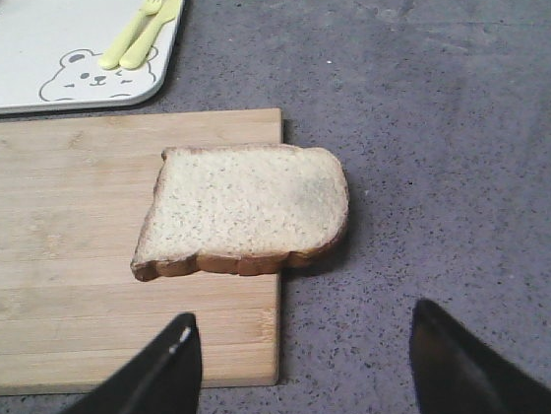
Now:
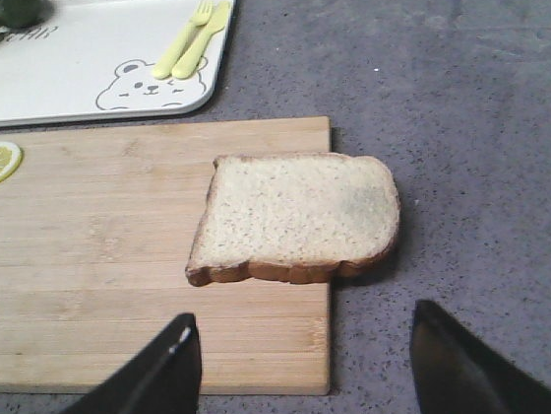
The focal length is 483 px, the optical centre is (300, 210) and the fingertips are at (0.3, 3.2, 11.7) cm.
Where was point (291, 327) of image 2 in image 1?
[240, 319]
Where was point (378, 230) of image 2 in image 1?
[327, 220]
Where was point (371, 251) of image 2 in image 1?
[320, 241]
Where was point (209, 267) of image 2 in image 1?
[155, 261]
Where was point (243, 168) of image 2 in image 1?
[192, 160]
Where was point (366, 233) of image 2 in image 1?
[315, 223]
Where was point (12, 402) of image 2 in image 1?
out of view
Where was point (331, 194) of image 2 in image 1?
[281, 186]
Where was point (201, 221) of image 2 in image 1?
[148, 214]
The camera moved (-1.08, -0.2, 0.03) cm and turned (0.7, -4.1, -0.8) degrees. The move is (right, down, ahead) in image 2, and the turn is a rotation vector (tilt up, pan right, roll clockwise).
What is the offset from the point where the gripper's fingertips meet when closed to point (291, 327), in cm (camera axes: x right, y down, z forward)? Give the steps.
In image 1: (240, 319)
Lens distortion: small
With the camera's turn undone = (240, 319) rotated by (-0.7, 4.1, 0.8) degrees = (273, 324)
Parallax in x = 273 − 291 = -18 px
Pixels from centre = 273 − 300 = -27 px
Depth = (focal length × move right − pixels from centre × move ahead) ÷ parallax = (483 × (-1.08) − (-27) × 0.03) ÷ (-18) = (-521.64 − (-0.81)) ÷ (-18) = -520.83 ÷ (-18) = 28.9 cm
Right of the camera = (x − centre x) × depth ÷ focal length = (291 − 300) × 28.9 ÷ 483 = -0.5 cm
Down from the camera = (y − centre y) × depth ÷ focal length = (327 − 210) × 28.9 ÷ 483 = 7.0 cm
Offset = (right, down, depth) − fingertips = (-0.5, 7.0, 28.9) − (0.3, 3.2, 11.7) = (-0.8, 3.8, 17.2) cm
If I closed now, would that point be between the fingertips? no
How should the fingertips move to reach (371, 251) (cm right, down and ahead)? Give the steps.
In image 1: (320, 241)
Lens distortion: small
With the camera's turn undone = (320, 241) rotated by (-0.7, 4.1, 0.8) degrees = (354, 248)
Parallax in x = 354 − 371 = -17 px
Pixels from centre = 354 − 300 = 54 px
Depth = (focal length × move right − pixels from centre × move ahead) ÷ parallax = (483 × (-1.08) − 54 × 0.03) ÷ (-17) = (-521.64 − 1.62) ÷ (-17) = -523.26 ÷ (-17) = 30.8 cm
Right of the camera = (x − centre x) × depth ÷ focal length = (371 − 300) × 30.8 ÷ 483 = 4.5 cm
Down from the camera = (y − centre y) × depth ÷ focal length = (251 − 210) × 30.8 ÷ 483 = 2.6 cm
Offset = (right, down, depth) − fingertips = (4.5, 2.6, 30.8) − (0.3, 3.2, 11.7) = (4.2, -0.6, 19.1) cm
If I closed now, would that point be between the fingertips? no
